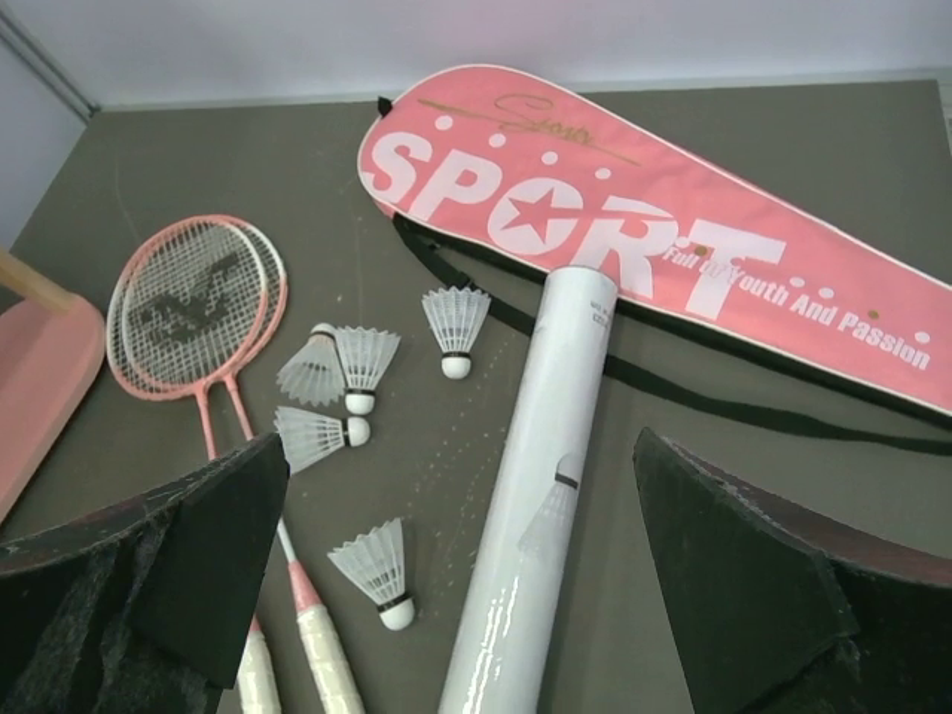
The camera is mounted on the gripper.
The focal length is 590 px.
<question>After turning the picture upside down, would the shuttlecock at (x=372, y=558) end up nearer the top edge than the long white translucent tube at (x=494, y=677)?</question>
<answer>no</answer>
<question>Discarding the one that sits higher in the picture, which of the shuttlecock or the long white translucent tube is kept?</question>
<answer>the long white translucent tube</answer>
<question>Which direction, left or right, do you sweep the shuttlecock to get it closer to the gripper, as the camera sees it?</question>
<answer>right</answer>
